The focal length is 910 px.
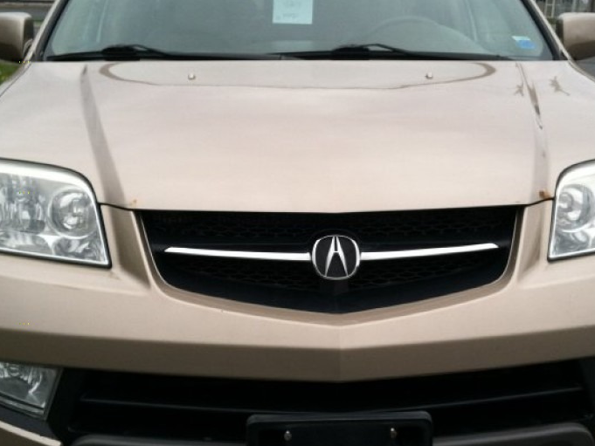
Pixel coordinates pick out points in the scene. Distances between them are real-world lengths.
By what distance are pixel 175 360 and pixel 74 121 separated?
0.75 meters

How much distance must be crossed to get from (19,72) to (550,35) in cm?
176

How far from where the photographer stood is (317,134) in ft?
6.97

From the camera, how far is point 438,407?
1941 mm

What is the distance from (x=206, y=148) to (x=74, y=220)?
0.34 metres

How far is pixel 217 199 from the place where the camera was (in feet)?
6.33

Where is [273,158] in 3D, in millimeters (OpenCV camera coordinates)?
(-55, -144, 2019)

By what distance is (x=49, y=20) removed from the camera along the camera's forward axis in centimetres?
313

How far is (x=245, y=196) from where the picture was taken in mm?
1928

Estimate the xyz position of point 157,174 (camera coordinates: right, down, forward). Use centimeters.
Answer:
(-31, -11, 200)

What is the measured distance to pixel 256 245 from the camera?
6.40 ft

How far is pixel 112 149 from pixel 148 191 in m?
0.20

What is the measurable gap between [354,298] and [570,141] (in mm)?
689

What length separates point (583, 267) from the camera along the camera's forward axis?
1980mm

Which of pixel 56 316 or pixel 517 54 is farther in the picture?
pixel 517 54

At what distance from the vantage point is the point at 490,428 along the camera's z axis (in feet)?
6.40

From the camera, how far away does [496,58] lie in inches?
116

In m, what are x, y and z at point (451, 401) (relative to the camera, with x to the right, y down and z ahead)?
(0.33, 0.38, 1.95)

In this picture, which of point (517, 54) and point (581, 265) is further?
point (517, 54)

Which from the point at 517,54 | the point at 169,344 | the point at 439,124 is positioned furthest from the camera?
the point at 517,54

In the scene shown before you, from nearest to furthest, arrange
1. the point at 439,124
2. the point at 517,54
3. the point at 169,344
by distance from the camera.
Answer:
the point at 169,344 → the point at 439,124 → the point at 517,54

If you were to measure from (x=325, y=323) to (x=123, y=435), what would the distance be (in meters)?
0.49

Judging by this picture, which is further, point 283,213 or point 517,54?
point 517,54
